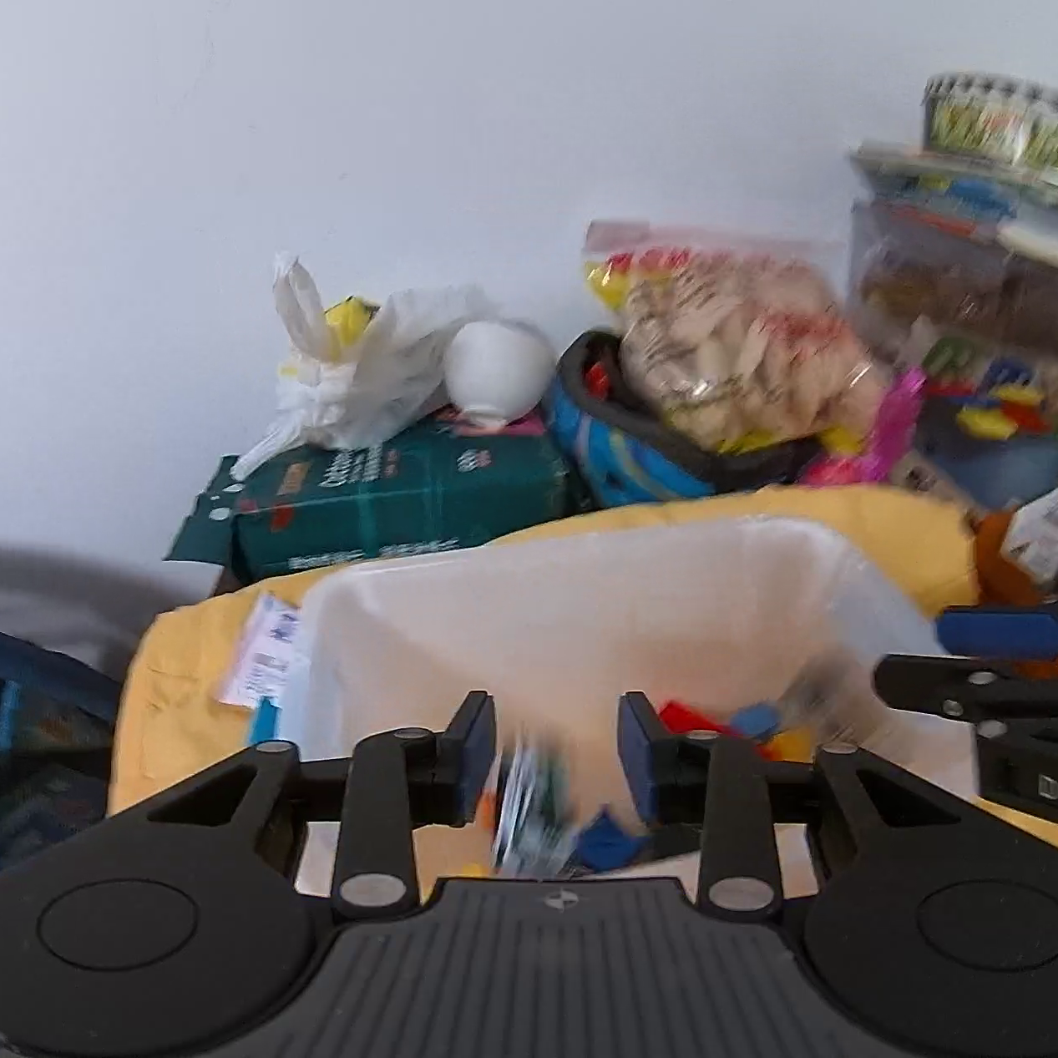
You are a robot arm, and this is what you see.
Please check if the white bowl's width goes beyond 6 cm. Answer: Yes.
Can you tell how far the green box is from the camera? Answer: Approx. 45 cm.
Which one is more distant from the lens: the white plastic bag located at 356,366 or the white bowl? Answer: The white bowl.
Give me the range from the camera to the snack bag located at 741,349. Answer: Approx. 46 cm.
